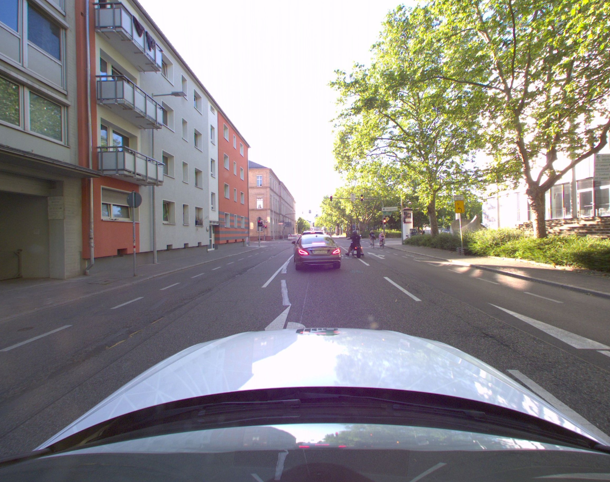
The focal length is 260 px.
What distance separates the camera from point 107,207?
36.9 ft

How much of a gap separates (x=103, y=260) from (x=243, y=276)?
6.08m

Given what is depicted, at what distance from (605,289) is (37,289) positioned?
49.8 feet

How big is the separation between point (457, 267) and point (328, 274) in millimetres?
5815

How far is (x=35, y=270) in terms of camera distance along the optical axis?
30.9 ft

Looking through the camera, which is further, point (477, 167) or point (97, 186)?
point (477, 167)

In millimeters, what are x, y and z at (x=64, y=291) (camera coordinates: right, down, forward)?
(-6791, 1405, 7578)

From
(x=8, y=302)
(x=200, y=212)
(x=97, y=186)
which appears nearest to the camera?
(x=8, y=302)

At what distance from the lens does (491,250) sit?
1266cm

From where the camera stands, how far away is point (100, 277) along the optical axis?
9666 mm

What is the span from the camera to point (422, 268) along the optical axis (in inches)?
405

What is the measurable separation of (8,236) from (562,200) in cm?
3581

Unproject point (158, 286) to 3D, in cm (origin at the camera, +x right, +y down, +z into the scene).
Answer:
(-455, 140, 826)

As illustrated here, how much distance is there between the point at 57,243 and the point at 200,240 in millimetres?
9730

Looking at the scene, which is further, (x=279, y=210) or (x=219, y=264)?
(x=279, y=210)

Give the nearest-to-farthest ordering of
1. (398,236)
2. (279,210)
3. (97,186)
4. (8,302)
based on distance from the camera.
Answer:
(8,302)
(97,186)
(398,236)
(279,210)

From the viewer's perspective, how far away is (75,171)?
8.51 m

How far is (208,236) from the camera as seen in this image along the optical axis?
2031 centimetres

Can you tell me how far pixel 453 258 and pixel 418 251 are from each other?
14.9 feet

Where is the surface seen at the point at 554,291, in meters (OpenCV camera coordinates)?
(6.31, 1.26, 6.32)

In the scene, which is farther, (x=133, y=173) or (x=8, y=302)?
(x=133, y=173)

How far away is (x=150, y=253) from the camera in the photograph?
45.0 ft

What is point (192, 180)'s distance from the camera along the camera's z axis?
17.7 metres
